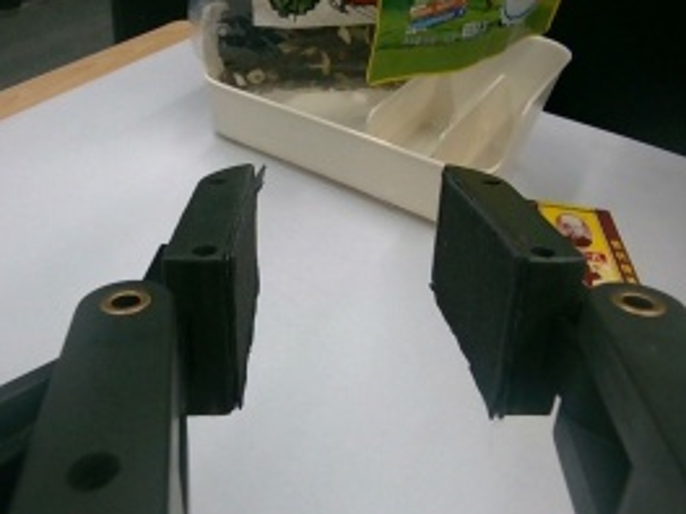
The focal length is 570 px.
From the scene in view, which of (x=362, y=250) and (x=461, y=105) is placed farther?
(x=461, y=105)

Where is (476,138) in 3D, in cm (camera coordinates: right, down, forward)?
(9.5, -8.5, 40.8)

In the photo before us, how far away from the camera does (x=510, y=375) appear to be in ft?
0.288

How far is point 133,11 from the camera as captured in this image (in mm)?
1392

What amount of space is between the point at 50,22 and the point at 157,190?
222.5cm

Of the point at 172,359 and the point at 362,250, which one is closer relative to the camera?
the point at 172,359

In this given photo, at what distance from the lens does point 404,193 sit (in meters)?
0.372

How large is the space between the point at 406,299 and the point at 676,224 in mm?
230

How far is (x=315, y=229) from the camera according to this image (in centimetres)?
36.5

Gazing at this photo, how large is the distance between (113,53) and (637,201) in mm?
493

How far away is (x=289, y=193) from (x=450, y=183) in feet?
0.959

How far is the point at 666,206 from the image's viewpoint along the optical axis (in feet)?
1.431

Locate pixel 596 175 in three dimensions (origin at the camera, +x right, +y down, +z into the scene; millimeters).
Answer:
(201, -65, 458)

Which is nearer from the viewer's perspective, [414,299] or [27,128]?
[414,299]

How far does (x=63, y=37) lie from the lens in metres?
2.042

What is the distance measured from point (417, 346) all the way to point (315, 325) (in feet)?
0.180

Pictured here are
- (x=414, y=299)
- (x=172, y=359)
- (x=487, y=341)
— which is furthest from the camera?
(x=414, y=299)

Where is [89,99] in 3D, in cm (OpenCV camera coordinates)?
(-21.1, -13.1, 45.3)

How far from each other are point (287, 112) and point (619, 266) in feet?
0.742

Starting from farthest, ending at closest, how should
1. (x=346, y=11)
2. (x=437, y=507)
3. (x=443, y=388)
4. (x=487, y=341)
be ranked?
(x=346, y=11)
(x=443, y=388)
(x=437, y=507)
(x=487, y=341)

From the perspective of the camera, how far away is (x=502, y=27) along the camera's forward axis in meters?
0.361

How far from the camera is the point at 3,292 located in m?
0.294

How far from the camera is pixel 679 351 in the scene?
0.227 feet
